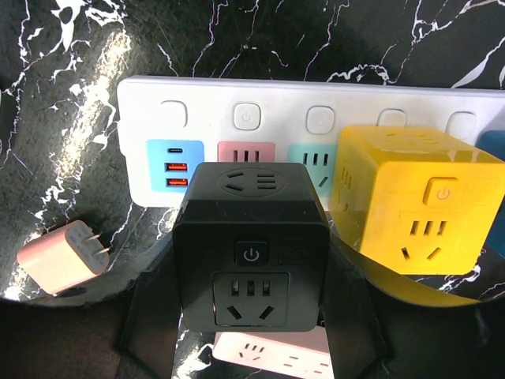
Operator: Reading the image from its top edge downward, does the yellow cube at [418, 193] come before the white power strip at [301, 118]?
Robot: no
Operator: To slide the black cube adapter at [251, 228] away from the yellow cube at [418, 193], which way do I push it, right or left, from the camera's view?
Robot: left
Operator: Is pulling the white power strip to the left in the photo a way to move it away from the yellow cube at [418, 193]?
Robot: yes
